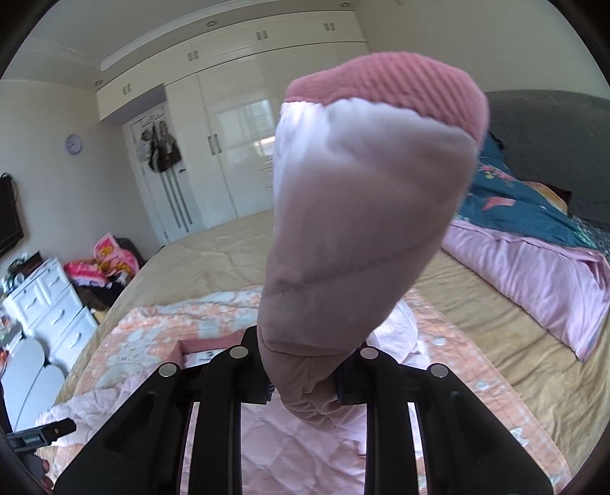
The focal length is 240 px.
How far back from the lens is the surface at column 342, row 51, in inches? 77.3 in
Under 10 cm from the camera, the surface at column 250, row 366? Yes
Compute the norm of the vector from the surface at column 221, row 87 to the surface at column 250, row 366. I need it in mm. 2763 mm
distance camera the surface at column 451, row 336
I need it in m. 0.382 m
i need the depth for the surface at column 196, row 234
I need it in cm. 157.3 cm
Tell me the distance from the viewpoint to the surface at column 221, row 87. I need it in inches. 77.7 in
